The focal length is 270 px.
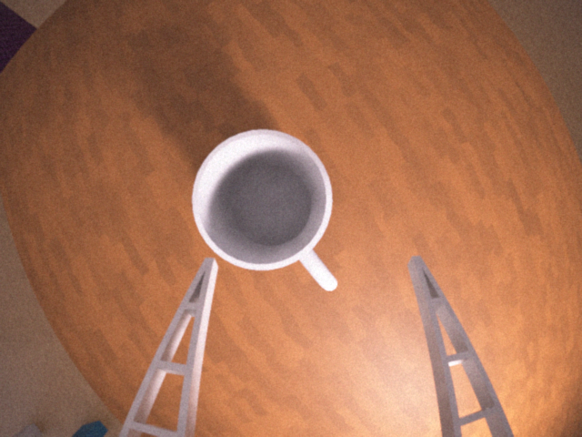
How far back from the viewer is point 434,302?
0.318 feet

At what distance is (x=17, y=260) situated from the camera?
895 mm

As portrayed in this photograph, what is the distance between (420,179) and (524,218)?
163mm

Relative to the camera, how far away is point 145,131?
229 millimetres

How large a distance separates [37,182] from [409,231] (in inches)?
17.18

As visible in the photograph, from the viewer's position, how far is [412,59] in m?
0.232

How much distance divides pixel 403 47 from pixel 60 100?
41.9 centimetres

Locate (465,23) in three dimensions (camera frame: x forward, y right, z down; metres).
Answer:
(0.232, 0.232, -0.259)

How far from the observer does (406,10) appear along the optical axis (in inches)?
9.09

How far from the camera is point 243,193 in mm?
227

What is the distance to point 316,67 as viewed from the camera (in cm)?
23.0

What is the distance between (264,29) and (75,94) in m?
0.240

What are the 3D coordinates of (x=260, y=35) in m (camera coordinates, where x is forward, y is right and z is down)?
(0.229, -0.032, -0.190)

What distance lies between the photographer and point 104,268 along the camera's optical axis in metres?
0.229
